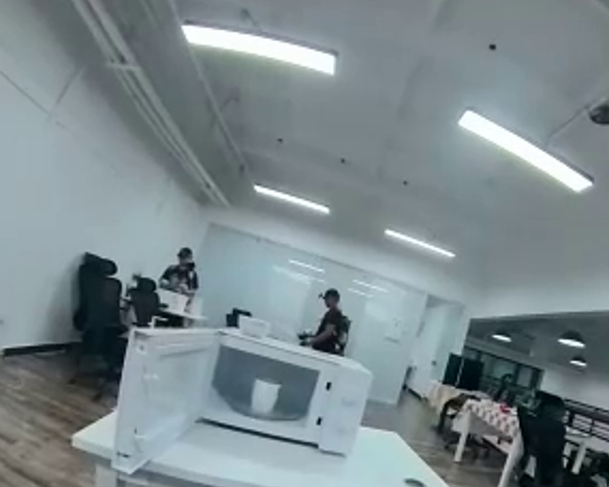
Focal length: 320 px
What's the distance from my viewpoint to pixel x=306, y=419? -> Close to 0.83m.
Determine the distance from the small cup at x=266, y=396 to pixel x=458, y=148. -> Close to 4.06m.
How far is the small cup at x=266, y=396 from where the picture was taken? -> Looks like 0.87m.
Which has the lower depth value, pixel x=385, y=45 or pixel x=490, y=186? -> Pretty sure it's pixel x=385, y=45.
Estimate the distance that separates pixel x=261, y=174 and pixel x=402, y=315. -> About 3.71m.
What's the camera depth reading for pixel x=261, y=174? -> I'd say 6.44m.
